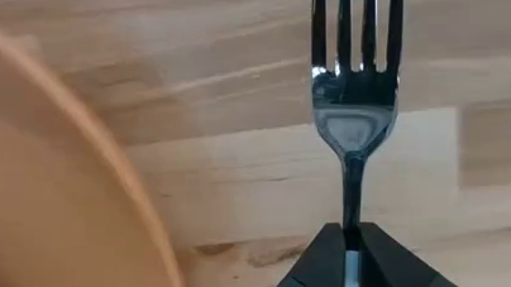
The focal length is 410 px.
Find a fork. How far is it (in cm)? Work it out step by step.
Pixel: (353, 94)
Opposite edges: (311, 87), (396, 87)
Span in the image = 396 - 311 = 85 px
True span: about 2.0 cm
Depth = focal length * true span / span in the image = 410 * 2.0 / 85 = 9.6 cm
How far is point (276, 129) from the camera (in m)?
0.153
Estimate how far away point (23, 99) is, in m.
0.152
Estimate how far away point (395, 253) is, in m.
0.086
